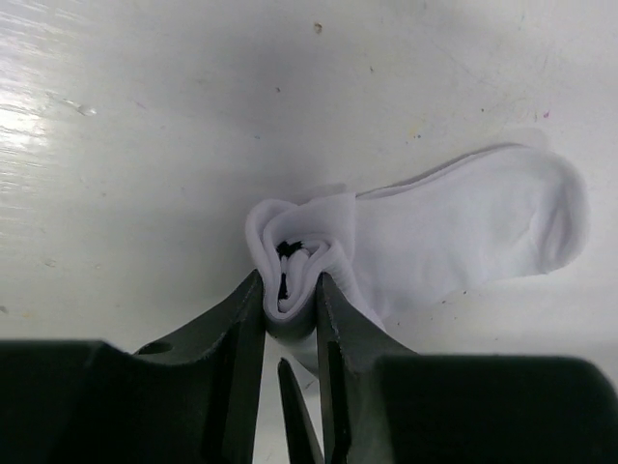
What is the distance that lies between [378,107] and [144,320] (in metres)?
0.125

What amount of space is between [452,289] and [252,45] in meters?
0.169

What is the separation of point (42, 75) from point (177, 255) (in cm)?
7.0

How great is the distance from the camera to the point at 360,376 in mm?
46

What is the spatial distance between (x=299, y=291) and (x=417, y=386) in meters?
0.114

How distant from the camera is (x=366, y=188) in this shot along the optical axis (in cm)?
16.1

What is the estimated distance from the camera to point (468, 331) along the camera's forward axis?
249 mm

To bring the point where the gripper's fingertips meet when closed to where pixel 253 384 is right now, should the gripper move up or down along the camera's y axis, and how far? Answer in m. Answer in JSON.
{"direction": "down", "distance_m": 0.026}

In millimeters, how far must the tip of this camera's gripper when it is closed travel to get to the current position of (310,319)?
17

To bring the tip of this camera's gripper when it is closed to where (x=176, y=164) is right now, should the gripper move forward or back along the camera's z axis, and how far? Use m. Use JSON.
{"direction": "back", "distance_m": 0.023}

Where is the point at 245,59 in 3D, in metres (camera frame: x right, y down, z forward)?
(-0.019, -0.055, 0.118)

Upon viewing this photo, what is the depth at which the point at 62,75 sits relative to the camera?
0.338 ft

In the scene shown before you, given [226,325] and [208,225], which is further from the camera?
[208,225]

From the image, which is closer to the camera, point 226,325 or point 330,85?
point 226,325

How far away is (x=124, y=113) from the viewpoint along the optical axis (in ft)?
0.371

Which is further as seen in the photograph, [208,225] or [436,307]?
[436,307]

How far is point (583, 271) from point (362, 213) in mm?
202

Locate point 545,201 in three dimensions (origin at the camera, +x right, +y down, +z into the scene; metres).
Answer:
(0.134, -0.019, 0.212)

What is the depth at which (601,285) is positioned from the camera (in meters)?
0.287

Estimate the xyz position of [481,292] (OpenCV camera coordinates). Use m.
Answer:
(0.107, 0.036, 0.231)

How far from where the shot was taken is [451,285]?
0.709 ft

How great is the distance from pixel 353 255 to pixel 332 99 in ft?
0.240

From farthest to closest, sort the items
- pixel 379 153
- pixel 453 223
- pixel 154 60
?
pixel 453 223
pixel 379 153
pixel 154 60

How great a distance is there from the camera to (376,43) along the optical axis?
13.0 cm

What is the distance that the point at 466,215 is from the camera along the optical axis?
194 mm

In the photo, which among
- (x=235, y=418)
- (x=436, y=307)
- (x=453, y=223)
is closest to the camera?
(x=235, y=418)

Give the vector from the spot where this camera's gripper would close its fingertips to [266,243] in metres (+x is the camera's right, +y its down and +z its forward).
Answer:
(-0.010, -0.014, 0.000)
